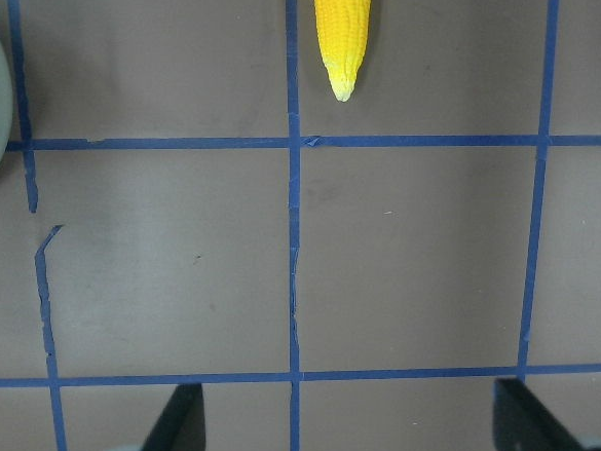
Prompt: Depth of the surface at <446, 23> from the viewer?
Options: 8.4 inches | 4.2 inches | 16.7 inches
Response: 16.7 inches

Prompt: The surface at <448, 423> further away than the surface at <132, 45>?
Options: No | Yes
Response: Yes

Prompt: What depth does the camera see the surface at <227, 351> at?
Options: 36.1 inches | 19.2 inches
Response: 19.2 inches

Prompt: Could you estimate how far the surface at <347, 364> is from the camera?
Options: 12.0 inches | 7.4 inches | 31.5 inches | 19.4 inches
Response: 19.4 inches

